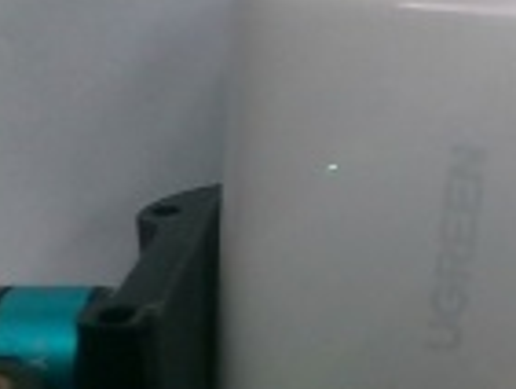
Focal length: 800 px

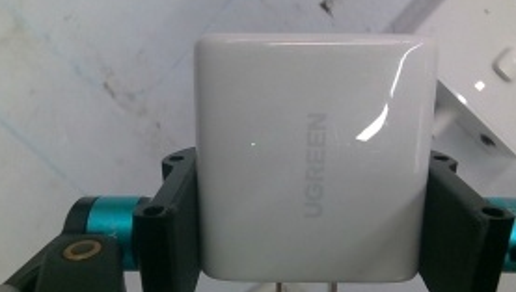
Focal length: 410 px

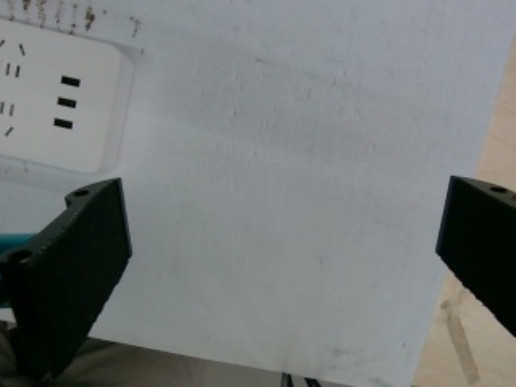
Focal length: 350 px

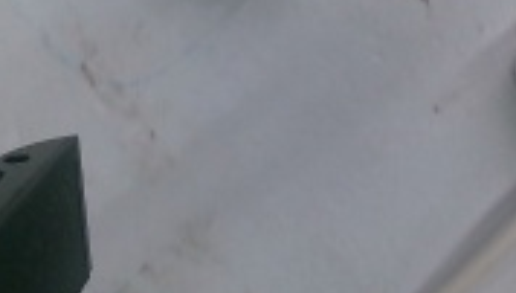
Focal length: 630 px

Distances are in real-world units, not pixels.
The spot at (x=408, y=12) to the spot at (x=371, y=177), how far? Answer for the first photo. The distance from the spot at (x=408, y=12) to the spot at (x=371, y=177) is 1.5 cm.
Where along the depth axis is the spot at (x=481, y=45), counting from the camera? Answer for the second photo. The depth of the spot at (x=481, y=45) is 18.4 cm.
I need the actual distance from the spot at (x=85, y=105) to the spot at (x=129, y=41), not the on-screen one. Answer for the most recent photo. The estimated distance from the spot at (x=129, y=41) to the spot at (x=85, y=105) is 2.9 cm.
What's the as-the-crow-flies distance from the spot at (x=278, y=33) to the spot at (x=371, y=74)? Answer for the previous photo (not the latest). distance from the spot at (x=278, y=33) to the spot at (x=371, y=74) is roughly 7.6 cm
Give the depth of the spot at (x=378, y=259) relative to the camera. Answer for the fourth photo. The spot at (x=378, y=259) sits 23.1 cm from the camera.
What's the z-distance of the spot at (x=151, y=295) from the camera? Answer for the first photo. The z-distance from the camera to the spot at (x=151, y=295) is 7.0 cm.
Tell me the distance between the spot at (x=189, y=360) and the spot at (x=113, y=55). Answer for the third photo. A straight line from the spot at (x=189, y=360) to the spot at (x=113, y=55) would be 36.6 cm long.
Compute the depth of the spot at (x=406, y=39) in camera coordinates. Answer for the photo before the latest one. The estimated depth of the spot at (x=406, y=39) from the camera is 26.4 cm.
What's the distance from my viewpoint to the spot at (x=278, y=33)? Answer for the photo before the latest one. The depth of the spot at (x=278, y=33) is 25.6 cm.
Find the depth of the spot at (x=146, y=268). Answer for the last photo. Seen from the camera, the spot at (x=146, y=268) lies at a depth of 23.9 cm.
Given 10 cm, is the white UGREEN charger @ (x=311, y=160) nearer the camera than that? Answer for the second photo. yes
